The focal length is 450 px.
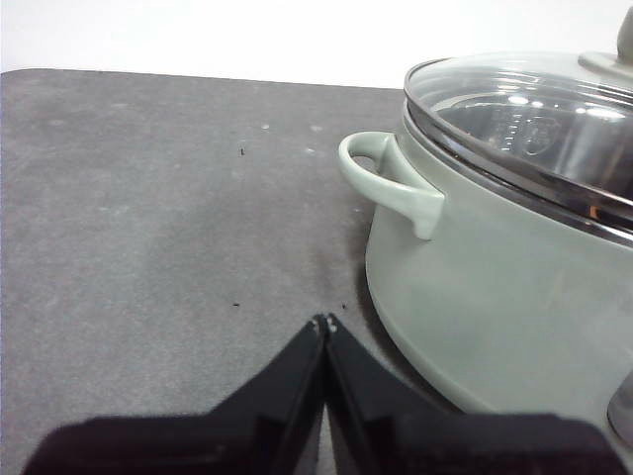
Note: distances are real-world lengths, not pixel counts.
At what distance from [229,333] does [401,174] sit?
0.144 metres

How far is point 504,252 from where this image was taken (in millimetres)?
182

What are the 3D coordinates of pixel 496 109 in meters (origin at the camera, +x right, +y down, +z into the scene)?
(0.121, -0.091, 0.318)

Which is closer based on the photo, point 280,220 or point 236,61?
point 280,220

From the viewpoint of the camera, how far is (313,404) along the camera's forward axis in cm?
10.4

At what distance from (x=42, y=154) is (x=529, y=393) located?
0.469 metres

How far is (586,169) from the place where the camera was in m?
0.336

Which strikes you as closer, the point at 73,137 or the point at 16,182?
the point at 16,182

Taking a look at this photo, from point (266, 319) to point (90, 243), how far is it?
15.3cm

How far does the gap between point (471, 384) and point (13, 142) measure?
49.4 centimetres

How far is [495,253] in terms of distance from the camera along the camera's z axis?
0.185 m

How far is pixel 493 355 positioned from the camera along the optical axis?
201 millimetres

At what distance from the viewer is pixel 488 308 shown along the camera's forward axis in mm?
195

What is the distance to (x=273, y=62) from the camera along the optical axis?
2.359ft

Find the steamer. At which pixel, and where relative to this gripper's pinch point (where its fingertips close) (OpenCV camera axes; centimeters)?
(485, 287), offset (6.9, -0.6, 6.0)

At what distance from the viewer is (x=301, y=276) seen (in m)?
0.331

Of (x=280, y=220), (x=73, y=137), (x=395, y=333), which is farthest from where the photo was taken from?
(x=73, y=137)

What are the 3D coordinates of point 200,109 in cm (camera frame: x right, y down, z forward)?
(-16.2, -16.9, 59.0)
